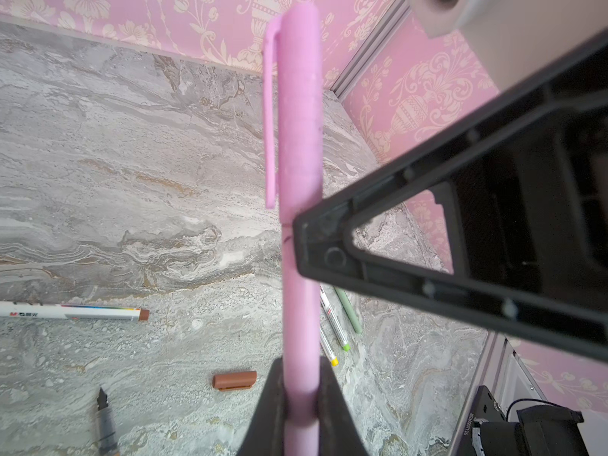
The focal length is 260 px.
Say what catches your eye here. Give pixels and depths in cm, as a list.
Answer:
- white-barrelled brown-ended pen (59,312): 20.5 cm
- pink clip cap (298,99): 7.0 cm

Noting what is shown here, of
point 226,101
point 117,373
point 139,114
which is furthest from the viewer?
point 226,101

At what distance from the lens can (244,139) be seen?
435 mm

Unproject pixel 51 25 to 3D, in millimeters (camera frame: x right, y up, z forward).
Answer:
(-345, 259, 345)

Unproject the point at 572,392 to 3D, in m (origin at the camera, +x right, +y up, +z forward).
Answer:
(0.592, -0.338, 0.571)

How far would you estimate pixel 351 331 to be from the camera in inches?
14.78

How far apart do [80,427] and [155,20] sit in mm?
502

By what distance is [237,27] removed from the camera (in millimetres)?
478

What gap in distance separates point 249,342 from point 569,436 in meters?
0.395

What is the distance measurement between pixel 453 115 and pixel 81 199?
0.717m

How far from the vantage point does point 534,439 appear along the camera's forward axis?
1.106 feet

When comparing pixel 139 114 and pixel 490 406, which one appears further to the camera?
pixel 490 406

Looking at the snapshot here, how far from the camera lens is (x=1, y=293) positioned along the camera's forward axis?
199mm

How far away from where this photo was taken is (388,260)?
2.50 inches

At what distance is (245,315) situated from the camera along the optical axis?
11.73 inches

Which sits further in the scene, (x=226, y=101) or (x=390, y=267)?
(x=226, y=101)

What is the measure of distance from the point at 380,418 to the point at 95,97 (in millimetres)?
527

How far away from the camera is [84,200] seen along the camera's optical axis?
10.18 inches
